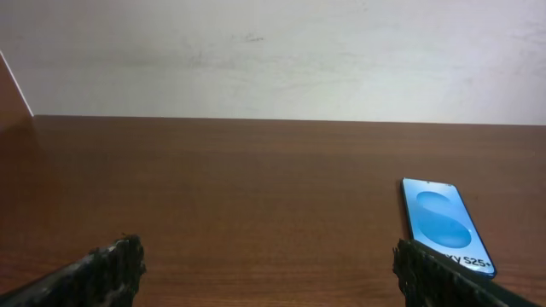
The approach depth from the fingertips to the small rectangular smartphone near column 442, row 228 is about 18.8 centimeters.
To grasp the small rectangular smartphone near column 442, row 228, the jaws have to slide right.
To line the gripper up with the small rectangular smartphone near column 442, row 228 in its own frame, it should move 20.4 centimeters to the right and 15.5 centimeters down.
